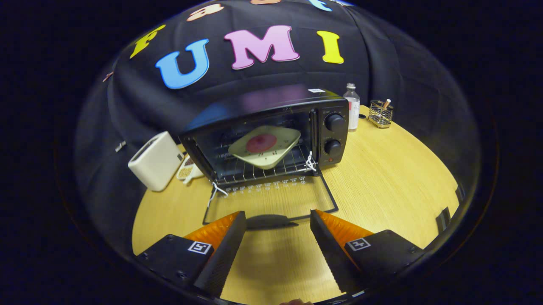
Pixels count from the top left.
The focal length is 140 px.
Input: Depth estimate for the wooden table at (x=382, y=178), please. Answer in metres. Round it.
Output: 0.26 m
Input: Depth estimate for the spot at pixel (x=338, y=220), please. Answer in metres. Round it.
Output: 0.11 m
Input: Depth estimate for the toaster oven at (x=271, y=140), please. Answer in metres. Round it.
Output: 0.32 m
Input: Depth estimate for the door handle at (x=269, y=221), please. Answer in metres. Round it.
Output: 0.24 m
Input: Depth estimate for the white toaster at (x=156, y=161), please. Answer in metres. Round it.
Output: 0.33 m
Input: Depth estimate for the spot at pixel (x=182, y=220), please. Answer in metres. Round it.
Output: 0.27 m
